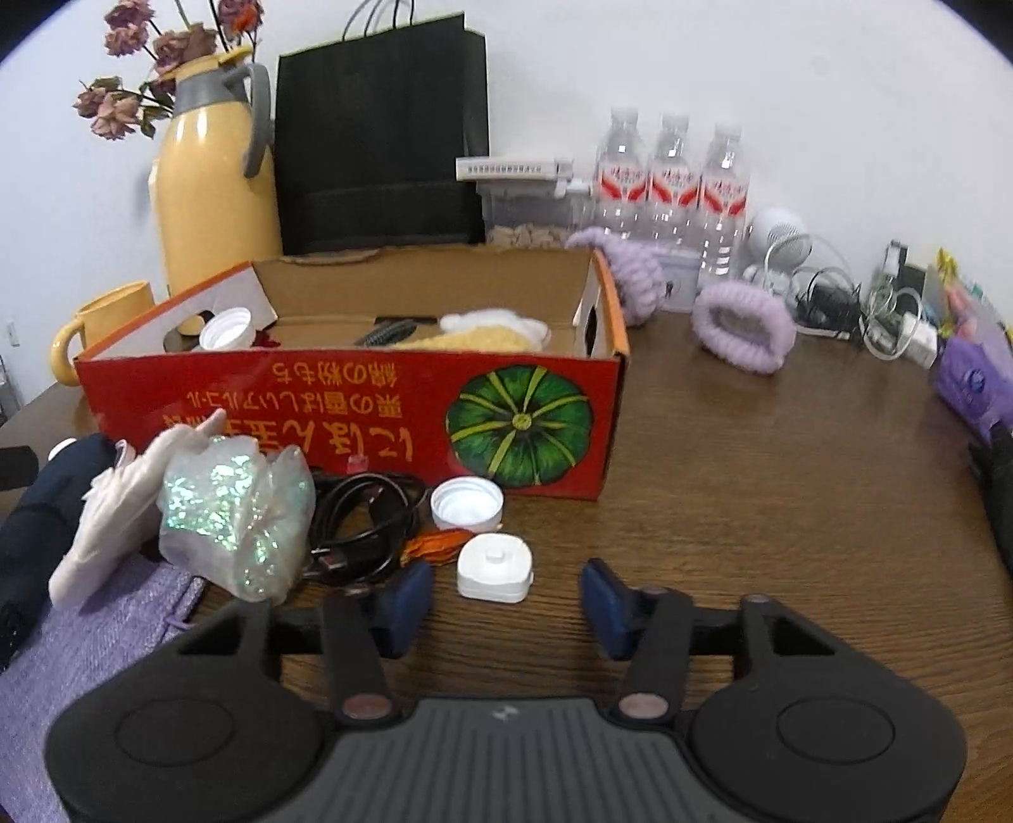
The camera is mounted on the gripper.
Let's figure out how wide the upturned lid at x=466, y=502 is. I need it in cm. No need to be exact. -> 3
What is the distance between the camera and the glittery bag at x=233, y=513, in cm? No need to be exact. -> 14
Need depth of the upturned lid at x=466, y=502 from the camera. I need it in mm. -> 194
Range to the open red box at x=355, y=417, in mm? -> 193
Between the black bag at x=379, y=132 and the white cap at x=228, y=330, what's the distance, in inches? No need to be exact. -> 12
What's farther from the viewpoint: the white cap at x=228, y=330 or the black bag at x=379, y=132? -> black bag
